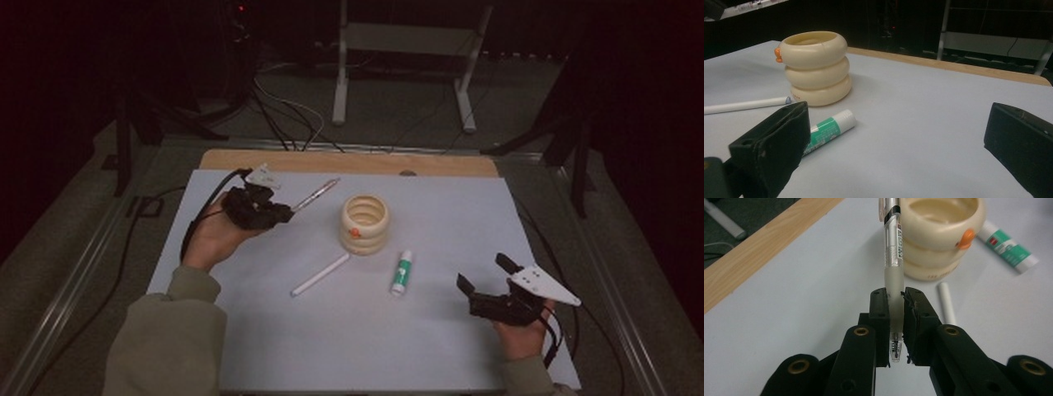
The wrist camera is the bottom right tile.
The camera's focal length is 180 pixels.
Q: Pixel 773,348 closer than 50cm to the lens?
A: yes
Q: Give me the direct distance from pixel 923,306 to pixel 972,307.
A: 19.6cm
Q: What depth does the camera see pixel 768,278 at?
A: 27.1cm
